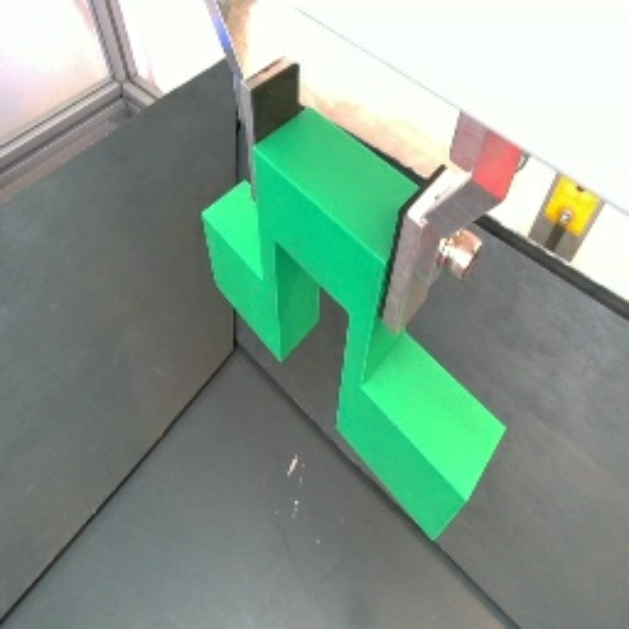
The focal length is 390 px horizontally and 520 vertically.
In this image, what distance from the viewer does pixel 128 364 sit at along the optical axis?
1.224ft

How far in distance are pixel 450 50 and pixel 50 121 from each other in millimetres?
817

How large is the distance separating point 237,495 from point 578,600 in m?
0.289

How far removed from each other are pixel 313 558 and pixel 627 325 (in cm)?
28.5

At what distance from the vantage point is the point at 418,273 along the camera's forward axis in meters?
0.115

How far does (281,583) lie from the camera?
1.099 feet

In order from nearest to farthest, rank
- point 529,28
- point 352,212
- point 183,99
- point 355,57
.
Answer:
point 529,28
point 352,212
point 183,99
point 355,57

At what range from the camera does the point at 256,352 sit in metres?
0.431

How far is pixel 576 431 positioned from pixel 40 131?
831mm

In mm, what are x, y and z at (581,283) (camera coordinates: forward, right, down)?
(298, 214, -20)

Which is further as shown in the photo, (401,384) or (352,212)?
(401,384)

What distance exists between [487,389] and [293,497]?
0.191 meters

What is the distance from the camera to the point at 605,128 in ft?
0.193

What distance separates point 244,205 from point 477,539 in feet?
0.928

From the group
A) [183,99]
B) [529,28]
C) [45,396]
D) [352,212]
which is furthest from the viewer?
[183,99]

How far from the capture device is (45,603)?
32.7 centimetres

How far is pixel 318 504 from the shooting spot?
367 millimetres

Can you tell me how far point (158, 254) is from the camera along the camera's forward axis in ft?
1.278

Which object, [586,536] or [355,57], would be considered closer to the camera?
[586,536]

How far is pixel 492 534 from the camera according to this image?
1.050ft

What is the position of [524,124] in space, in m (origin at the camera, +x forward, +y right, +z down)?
(0.066, 0.038, -0.025)

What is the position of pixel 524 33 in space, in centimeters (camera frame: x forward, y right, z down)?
(6.2, 3.5, -3.5)

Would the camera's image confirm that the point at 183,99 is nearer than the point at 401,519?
No
